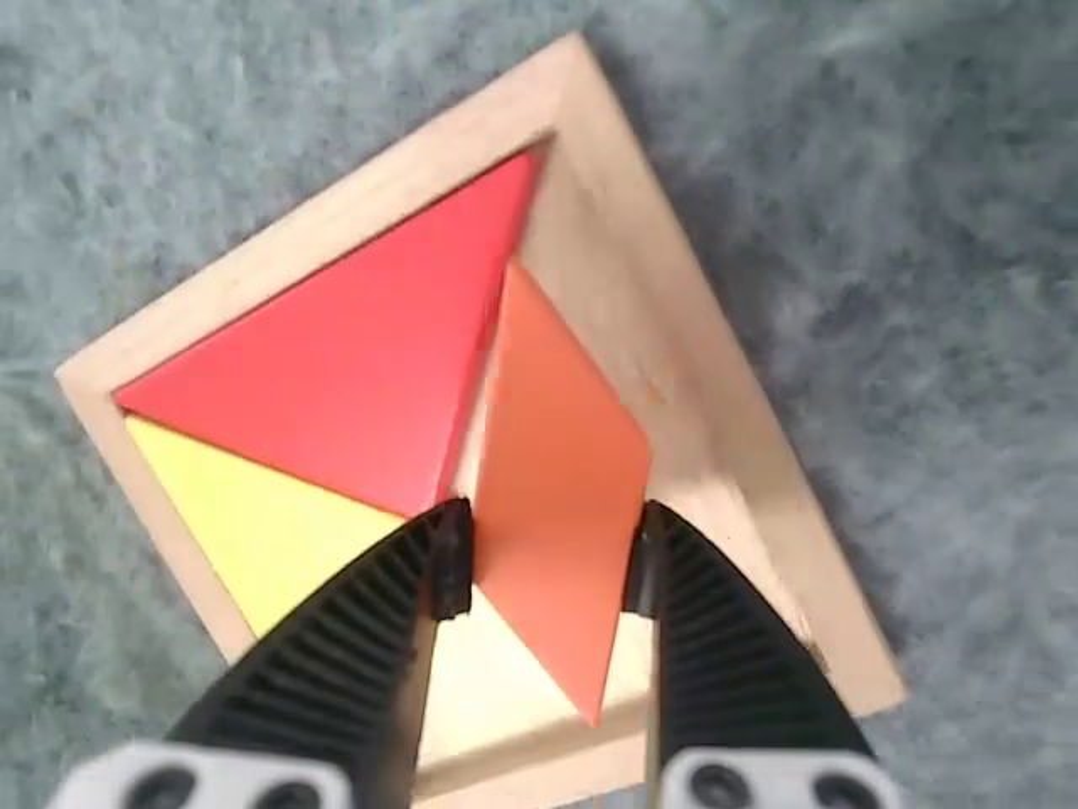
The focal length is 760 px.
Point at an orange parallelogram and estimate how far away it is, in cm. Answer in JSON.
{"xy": [556, 481], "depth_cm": 11.3}
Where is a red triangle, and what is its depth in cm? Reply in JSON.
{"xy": [356, 361], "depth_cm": 13.6}
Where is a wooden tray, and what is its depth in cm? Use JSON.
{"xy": [322, 245], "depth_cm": 13.3}
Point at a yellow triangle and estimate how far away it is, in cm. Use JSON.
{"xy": [255, 508], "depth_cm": 14.9}
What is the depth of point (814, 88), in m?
0.117
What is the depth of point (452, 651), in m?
0.155
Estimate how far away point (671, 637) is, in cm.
9.3
